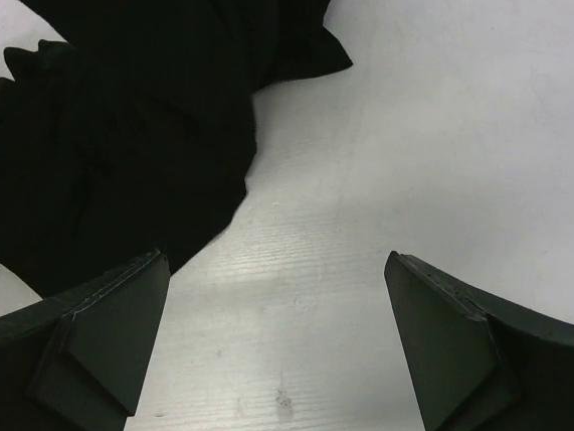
* **deeper object, the surface at <455, 424> vs the surface at <248, 165>:** the surface at <248, 165>
* **d(the black t-shirt @ <109, 118>, the surface at <47, 70>):** 82mm
